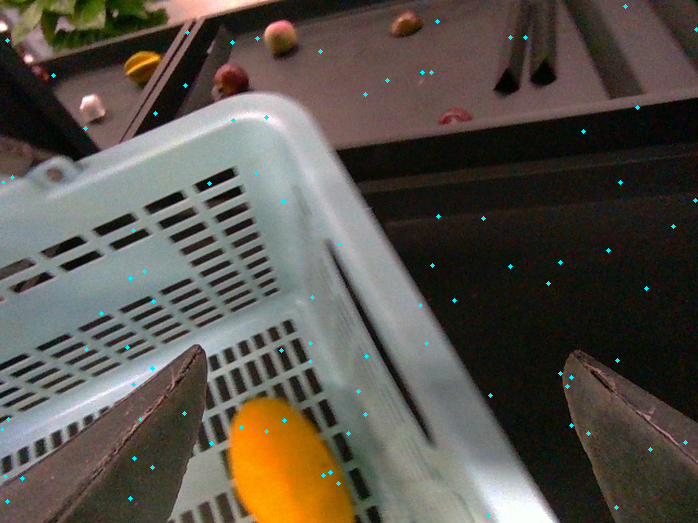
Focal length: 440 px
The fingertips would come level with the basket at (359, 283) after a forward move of 3 inches.
